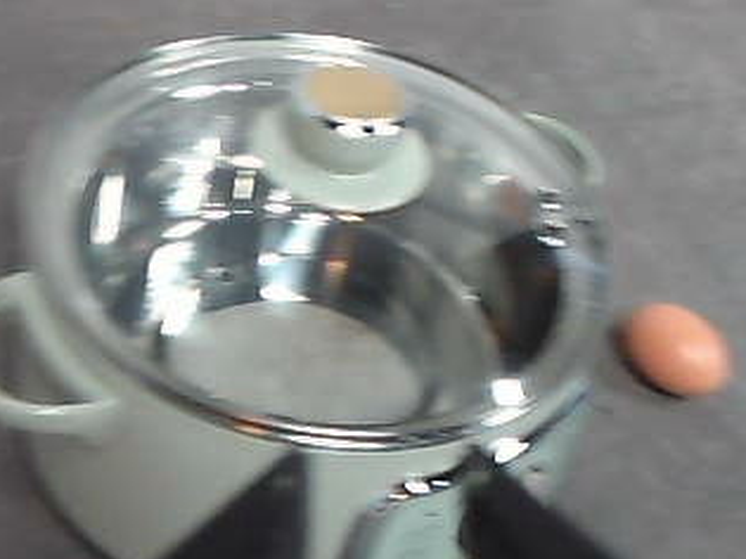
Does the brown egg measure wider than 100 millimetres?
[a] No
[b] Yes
a
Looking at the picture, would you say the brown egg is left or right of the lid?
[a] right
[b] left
a
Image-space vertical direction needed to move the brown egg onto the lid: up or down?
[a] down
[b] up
b
